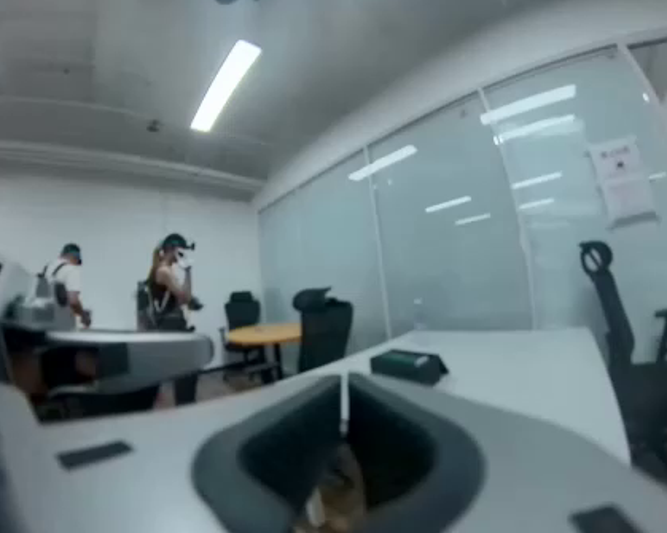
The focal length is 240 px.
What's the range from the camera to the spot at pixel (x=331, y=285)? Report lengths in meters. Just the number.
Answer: 2.44
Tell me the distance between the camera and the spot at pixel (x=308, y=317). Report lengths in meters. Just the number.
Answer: 1.58
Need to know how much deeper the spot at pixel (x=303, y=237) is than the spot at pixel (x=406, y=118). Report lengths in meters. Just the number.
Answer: 1.07
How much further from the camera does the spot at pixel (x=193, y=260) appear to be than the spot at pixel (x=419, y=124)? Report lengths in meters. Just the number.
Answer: 1.49
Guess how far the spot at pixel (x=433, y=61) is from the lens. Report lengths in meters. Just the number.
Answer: 1.54
